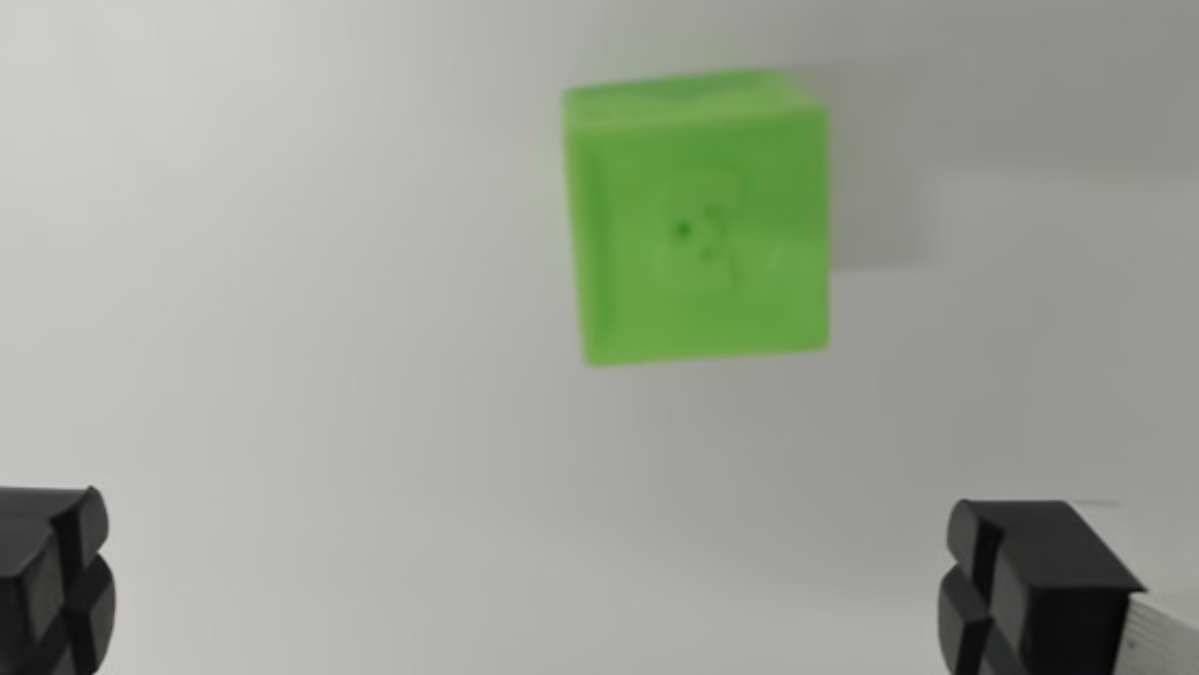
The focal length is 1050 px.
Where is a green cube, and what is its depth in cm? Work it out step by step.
Location: (696, 173)
Edge pixels: (574, 224), (827, 207)
Size in pixels = sqrt((827 - 574)**2 + (224 - 207)**2) = 254 px
Real size ~ 5.4 cm
Depth = focal length * real size / size in pixels = 1050 * 5.4 / 254 = 22.3 cm
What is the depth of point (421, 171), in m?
0.28
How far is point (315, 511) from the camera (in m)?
0.30
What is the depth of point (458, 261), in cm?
28.1
